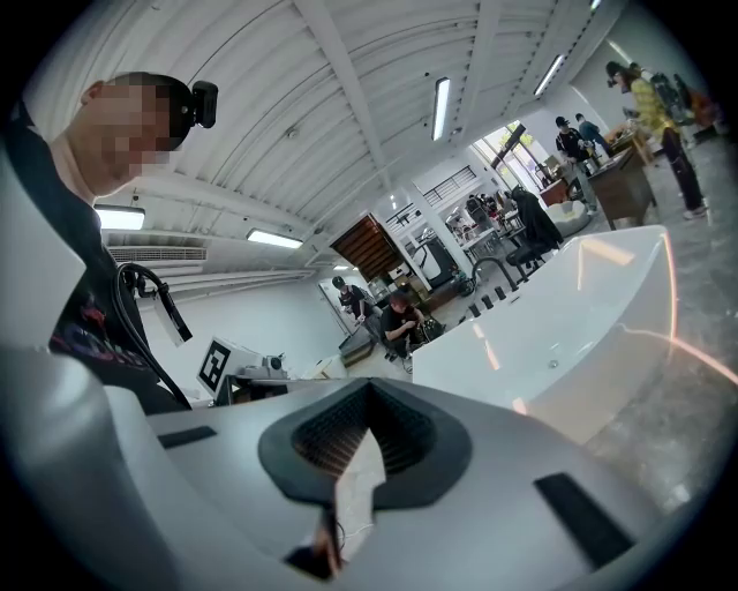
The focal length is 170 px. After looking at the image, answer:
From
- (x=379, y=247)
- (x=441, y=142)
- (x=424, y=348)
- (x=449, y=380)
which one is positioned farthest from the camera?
(x=379, y=247)

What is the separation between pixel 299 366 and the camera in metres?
2.872

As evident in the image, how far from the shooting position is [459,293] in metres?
2.971

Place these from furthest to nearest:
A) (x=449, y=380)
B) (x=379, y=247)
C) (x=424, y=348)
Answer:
(x=379, y=247) → (x=424, y=348) → (x=449, y=380)

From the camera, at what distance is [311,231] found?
275.8 centimetres

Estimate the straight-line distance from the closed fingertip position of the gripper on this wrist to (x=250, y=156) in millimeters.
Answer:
2058

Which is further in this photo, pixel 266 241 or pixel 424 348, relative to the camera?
pixel 266 241

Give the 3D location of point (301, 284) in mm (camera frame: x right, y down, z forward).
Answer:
(-1646, -110, 4292)

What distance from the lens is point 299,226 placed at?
101.94 inches

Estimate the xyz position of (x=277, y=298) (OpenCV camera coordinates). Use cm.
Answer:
(-181.5, 19.4, 334.6)

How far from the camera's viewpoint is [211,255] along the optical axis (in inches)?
76.26

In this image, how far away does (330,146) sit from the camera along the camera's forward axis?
1.739 metres

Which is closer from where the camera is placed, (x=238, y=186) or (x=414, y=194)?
(x=238, y=186)

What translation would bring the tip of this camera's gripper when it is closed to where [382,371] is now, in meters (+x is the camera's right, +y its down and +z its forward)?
(0.241, 1.167, 2.346)

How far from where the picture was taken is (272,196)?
75.37 inches

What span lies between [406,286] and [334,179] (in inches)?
82.86

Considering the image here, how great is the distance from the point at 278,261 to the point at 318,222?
131.7 centimetres

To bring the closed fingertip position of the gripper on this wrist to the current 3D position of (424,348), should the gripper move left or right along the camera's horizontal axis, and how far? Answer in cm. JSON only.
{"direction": "right", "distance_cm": 38.5}

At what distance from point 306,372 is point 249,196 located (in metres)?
2.877

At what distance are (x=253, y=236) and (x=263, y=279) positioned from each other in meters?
1.258

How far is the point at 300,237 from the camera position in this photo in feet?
9.843

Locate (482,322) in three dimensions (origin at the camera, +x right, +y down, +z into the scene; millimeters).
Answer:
(666, 194, 891)

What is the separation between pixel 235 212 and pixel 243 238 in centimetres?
51.8

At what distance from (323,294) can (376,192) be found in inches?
118.47

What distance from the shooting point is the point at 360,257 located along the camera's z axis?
4.615 metres

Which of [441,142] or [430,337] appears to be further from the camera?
[441,142]

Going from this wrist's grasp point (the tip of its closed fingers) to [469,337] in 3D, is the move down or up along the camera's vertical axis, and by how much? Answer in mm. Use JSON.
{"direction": "down", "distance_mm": 219}
